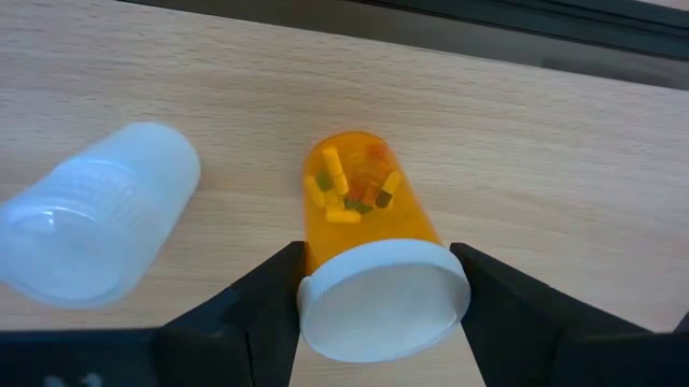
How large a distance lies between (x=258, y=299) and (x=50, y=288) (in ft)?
0.17

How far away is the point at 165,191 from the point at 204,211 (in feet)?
0.15

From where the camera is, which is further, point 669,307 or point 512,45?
point 669,307

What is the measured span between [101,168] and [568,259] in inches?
8.12

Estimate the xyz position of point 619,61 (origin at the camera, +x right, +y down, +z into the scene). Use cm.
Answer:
(12.2, -6.1, 15.5)

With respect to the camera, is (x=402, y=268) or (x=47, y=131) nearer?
(x=402, y=268)

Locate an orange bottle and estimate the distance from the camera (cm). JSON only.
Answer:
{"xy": [373, 231], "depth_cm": 8.4}

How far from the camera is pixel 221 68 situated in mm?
118

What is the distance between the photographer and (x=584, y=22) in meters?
0.15

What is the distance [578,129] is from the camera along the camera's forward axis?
0.15 meters

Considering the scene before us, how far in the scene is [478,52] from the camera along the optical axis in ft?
0.47

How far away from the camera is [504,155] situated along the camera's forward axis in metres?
0.15

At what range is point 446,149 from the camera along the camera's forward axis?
144 mm

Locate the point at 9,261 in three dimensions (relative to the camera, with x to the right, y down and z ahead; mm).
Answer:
(-72, 14, 73)

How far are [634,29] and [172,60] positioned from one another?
0.19 m

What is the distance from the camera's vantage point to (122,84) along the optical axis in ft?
0.38

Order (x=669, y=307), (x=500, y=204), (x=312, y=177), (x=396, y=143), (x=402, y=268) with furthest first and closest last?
(x=669, y=307) → (x=500, y=204) → (x=396, y=143) → (x=312, y=177) → (x=402, y=268)

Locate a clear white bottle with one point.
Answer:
(97, 227)

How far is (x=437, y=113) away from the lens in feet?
0.45
